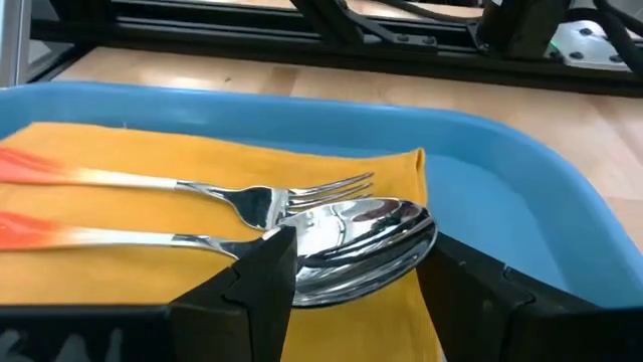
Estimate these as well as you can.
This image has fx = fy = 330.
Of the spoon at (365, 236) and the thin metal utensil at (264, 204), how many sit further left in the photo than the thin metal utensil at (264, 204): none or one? none
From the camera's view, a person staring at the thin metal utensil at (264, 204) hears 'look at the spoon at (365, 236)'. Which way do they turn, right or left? right
